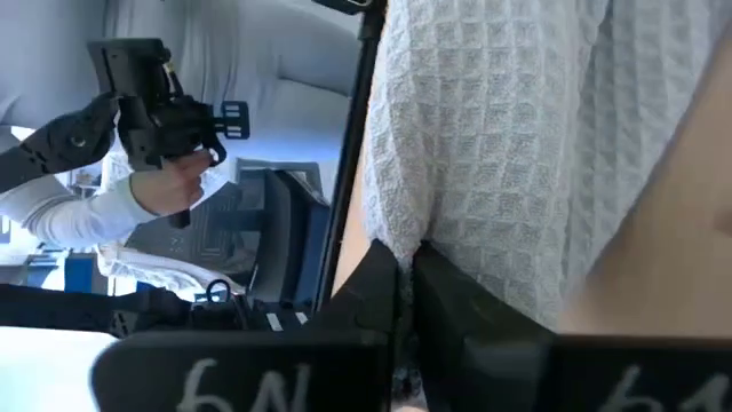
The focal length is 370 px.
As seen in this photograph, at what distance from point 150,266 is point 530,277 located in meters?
1.307

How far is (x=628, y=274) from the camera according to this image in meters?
0.131

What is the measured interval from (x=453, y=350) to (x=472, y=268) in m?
0.039

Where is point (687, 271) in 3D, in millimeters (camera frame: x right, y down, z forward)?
(101, 20, 117)

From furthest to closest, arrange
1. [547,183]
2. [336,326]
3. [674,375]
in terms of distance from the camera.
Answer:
[547,183] → [336,326] → [674,375]

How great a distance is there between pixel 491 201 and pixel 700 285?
76mm

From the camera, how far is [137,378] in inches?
1.37

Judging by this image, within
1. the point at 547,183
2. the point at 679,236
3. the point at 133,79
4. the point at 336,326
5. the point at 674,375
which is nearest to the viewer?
the point at 674,375

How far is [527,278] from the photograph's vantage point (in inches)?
3.76

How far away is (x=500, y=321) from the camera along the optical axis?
0.065 m

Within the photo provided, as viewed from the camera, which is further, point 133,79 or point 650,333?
point 133,79

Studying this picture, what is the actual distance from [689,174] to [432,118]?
88mm

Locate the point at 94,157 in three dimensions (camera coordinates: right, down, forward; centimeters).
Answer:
(-31.4, -5.8, 42.5)

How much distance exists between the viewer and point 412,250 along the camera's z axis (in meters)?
0.095

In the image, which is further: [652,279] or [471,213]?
[652,279]

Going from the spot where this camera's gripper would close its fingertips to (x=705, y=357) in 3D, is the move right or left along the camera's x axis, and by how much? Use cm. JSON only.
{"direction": "right", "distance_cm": 2.2}

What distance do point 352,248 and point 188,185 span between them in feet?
0.849

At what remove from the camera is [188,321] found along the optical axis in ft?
1.791

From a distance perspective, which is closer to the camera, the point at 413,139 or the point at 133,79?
the point at 413,139

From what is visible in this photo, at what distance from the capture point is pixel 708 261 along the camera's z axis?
11.3cm

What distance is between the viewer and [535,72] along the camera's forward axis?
101mm

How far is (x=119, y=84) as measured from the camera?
40.7 cm

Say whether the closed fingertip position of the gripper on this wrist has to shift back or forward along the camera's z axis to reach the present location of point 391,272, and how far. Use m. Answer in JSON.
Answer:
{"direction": "back", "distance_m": 0.024}

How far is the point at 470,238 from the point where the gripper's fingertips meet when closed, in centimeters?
2.3

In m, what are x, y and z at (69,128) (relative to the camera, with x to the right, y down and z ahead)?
(-0.340, -0.089, 0.421)

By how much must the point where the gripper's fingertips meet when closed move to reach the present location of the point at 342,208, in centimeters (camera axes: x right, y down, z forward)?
(-3.3, -1.7, 22.1)

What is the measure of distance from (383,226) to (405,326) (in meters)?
0.025
